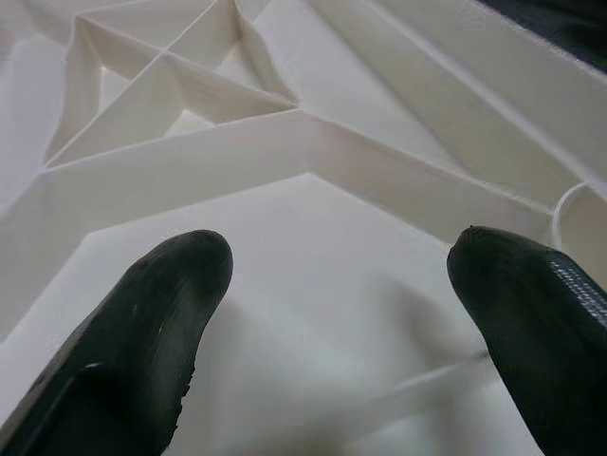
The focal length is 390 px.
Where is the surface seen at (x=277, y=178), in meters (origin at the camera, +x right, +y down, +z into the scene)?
(-0.012, -0.022, 0.167)

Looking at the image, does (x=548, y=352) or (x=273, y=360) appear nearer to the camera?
(x=548, y=352)

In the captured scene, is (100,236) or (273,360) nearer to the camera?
(273,360)

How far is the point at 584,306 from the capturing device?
6.0 centimetres

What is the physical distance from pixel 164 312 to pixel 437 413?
0.08 meters

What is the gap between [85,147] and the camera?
14.7 cm

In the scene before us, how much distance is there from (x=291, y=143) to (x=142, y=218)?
0.07 meters

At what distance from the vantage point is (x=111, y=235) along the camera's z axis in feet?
0.50

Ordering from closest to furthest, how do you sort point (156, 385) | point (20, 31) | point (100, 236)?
1. point (156, 385)
2. point (100, 236)
3. point (20, 31)

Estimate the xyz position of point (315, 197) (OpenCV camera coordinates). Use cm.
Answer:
(0.4, -1.3, 16.1)

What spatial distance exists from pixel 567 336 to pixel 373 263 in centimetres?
8.1

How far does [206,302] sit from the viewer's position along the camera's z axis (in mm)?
82

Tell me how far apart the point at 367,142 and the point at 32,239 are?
0.12 m

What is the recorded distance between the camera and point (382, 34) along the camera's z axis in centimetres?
20.3

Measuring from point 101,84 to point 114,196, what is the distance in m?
0.10

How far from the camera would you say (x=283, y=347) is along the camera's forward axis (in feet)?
0.39

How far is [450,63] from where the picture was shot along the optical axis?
0.577 feet

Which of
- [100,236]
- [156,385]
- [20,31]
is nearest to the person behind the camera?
[156,385]

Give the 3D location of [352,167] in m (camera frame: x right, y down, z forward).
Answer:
(0.019, -0.025, 0.156)

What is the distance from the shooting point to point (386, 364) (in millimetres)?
114

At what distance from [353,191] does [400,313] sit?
57 mm

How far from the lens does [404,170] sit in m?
0.14

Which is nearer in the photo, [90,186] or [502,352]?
[502,352]
